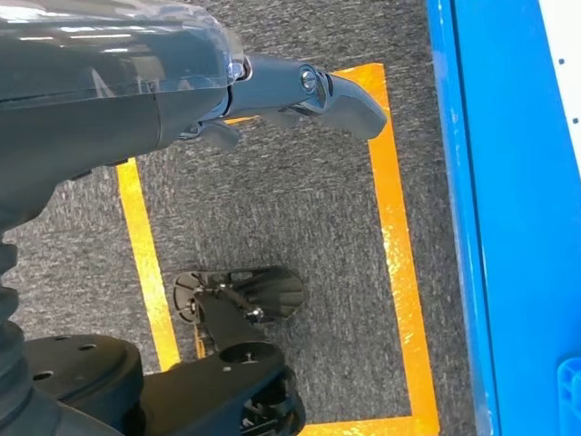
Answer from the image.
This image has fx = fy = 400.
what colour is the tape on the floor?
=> yellow-orange
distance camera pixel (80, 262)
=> roughly 28.5 inches
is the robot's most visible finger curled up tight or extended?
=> extended, slightly bent
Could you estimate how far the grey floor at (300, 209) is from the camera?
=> roughly 26.6 inches
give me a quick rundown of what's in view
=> A dark robot hand and other black robot parts are seen from above over grey carpet marked with a yellow-orange tape outline, with a bright blue object along the right side.
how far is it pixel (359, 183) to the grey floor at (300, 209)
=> roughly 4.3 inches
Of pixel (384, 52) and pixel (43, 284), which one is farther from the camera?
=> pixel (43, 284)
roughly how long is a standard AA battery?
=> about 5 cm
